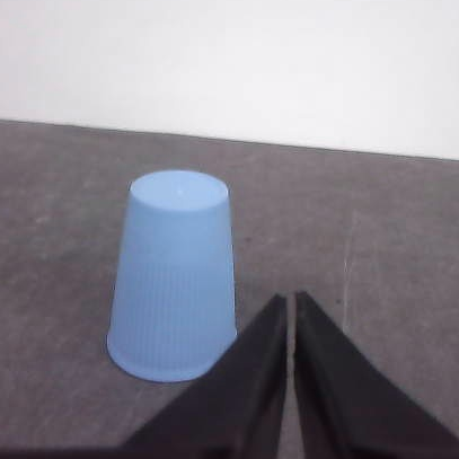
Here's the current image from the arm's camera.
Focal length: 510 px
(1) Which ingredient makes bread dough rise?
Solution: Yeast
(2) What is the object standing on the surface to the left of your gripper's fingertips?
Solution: An upside-down blue plastic cup
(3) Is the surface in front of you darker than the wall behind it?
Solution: Yes, the surface is darker than the wall.
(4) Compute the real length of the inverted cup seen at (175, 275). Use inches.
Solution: approximately 5.0in
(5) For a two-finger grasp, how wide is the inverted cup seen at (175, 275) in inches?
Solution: approximately 2.7in
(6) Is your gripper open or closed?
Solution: Closed, or nearly so
